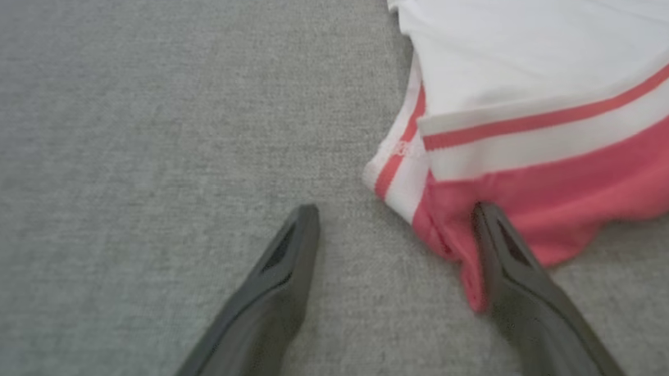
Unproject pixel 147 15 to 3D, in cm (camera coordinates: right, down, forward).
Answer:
(-7.5, -7.0, 17.2)

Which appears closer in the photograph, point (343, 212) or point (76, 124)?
point (343, 212)

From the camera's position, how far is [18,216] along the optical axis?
4.07 inches

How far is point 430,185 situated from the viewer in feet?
0.316

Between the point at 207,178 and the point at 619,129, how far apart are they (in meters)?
0.109

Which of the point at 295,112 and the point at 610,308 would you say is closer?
the point at 610,308

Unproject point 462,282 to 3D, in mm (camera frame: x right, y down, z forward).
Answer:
(28, 21, 85)

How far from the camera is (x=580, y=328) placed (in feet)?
0.211

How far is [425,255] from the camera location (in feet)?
0.296

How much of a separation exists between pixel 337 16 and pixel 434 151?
98mm

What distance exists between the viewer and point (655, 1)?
0.149 m

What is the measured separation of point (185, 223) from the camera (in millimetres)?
99

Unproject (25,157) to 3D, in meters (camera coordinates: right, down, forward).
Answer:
(-0.081, -0.008, 0.116)

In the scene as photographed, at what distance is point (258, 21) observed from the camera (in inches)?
6.48

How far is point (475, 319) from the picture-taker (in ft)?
0.262

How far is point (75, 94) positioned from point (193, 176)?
5.7 cm

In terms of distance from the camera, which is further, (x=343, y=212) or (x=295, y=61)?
(x=295, y=61)

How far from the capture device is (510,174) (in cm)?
9.6

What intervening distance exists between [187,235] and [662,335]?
0.107 metres

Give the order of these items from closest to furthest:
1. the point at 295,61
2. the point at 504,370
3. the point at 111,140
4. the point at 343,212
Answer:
the point at 504,370, the point at 343,212, the point at 111,140, the point at 295,61

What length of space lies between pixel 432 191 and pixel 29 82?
0.440ft

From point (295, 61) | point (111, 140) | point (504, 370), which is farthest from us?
point (295, 61)

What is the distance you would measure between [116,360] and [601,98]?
0.129m
